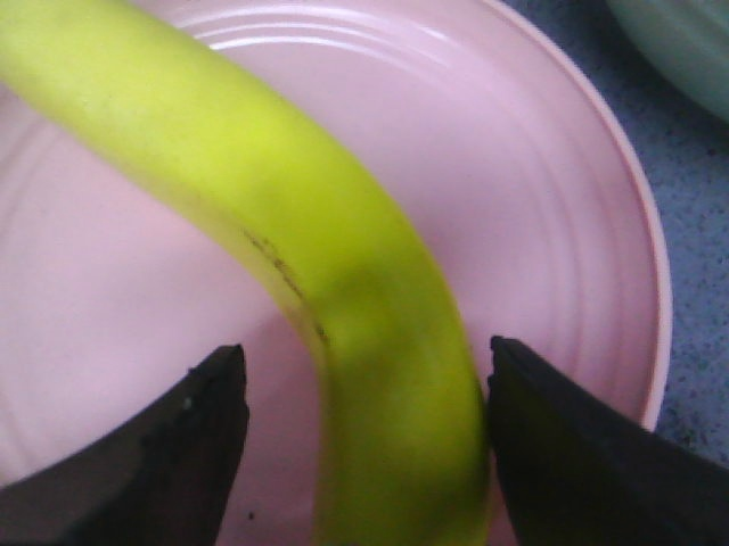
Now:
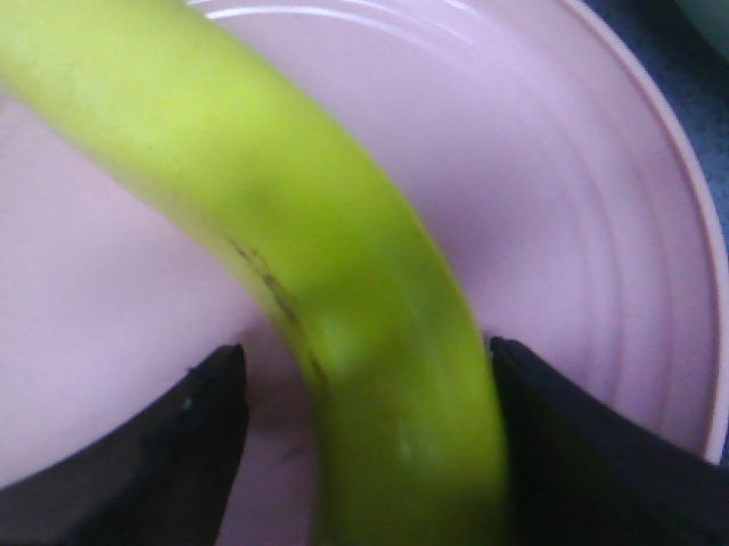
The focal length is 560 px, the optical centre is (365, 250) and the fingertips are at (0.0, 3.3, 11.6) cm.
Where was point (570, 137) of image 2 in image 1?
[537, 149]
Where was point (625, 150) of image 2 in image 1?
[585, 164]
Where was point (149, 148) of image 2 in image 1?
[176, 160]
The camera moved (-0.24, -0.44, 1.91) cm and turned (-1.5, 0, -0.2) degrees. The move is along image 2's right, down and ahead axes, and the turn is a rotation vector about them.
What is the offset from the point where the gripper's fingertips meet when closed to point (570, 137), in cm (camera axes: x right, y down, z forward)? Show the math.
Same point in image 1: (537, 149)
Lens distortion: small
Without the rotation = (537, 149) rotated by (1.5, 0, 0.2) degrees = (538, 134)
Parallax in x = 538 - 570 = -32 px
Pixels from centre = 538 - 365 = 173 px
Depth = (focal length * move right - pixels from centre * move ahead) / parallax = (560 * (-0.24) - 173 * 1.91) / (-32) = (-134.4 - 330.43) / (-32) = -464.83 / (-32) = 14.5 cm
Right of the camera = (x - centre x) * depth / focal length = (570 - 365) * 14.5 / 560 = 5.3 cm
Down from the camera = (y - centre y) * depth / focal length = (137 - 250) * 14.5 / 560 = -2.9 cm
From the fingertips = (right, down, depth) - fingertips = (5.3, -2.9, 14.5) - (0.0, 3.3, 11.6) = (5.3, -6.2, 2.9) cm
Is that point where the fingertips would close? no
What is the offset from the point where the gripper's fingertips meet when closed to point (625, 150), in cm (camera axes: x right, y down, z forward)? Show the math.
Same point in image 1: (585, 164)
Lens distortion: small
Without the rotation = (585, 164) rotated by (1.5, 0, 0.2) degrees = (586, 150)
Parallax in x = 586 - 625 = -39 px
Pixels from centre = 586 - 365 = 221 px
Depth = (focal length * move right - pixels from centre * move ahead) / parallax = (560 * (-0.24) - 221 * 1.91) / (-39) = (-134.4 - 422.11) / (-39) = -556.51 / (-39) = 14.3 cm
Right of the camera = (x - centre x) * depth / focal length = (625 - 365) * 14.3 / 560 = 6.6 cm
Down from the camera = (y - centre y) * depth / focal length = (150 - 250) * 14.3 / 560 = -2.6 cm
From the fingertips = (right, down, depth) - fingertips = (6.6, -2.6, 14.3) - (0.0, 3.3, 11.6) = (6.6, -5.9, 2.7) cm
Is that point where the fingertips would close? no
